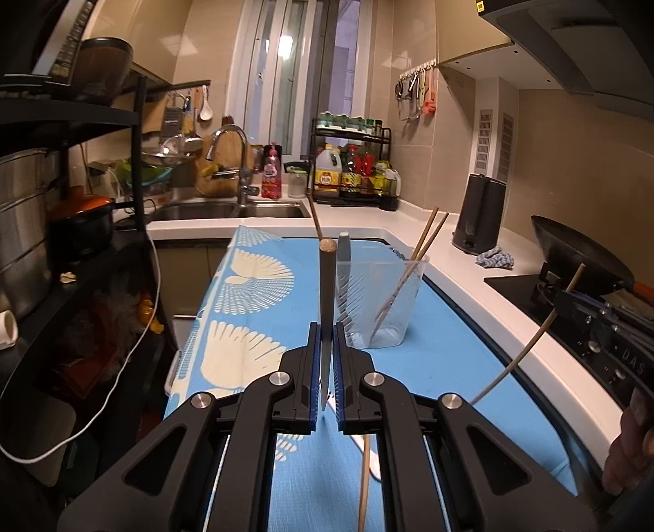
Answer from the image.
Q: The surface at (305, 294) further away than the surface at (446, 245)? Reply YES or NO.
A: NO
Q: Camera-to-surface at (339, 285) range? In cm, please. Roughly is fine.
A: 32 centimeters
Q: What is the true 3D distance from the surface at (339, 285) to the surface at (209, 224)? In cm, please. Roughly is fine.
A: 59 centimeters
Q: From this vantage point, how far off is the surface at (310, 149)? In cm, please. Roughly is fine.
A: 114 centimeters
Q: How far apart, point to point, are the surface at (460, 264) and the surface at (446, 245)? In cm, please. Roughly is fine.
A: 15 centimeters
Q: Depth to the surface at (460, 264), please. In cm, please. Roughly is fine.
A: 59 centimeters
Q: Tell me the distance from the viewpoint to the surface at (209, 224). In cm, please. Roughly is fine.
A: 73 centimeters
